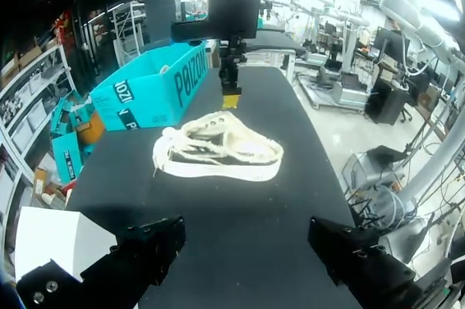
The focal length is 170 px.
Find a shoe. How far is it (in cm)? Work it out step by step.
Position in the image: (196, 156)
Endpoints: (216, 175), (220, 112)
Apparent span = sqrt((220 - 216)**2 + (175 - 112)**2) = 63 px
Real span ~ 11.8 cm
Distance from the camera = focal length * real span / apparent span = 170 * 11.8 / 63 = 31.8 cm
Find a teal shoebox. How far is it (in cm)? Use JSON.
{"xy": [149, 93], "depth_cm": 35.9}
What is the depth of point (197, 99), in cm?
55.8
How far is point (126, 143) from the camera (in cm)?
41.6
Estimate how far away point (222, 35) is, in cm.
17.8
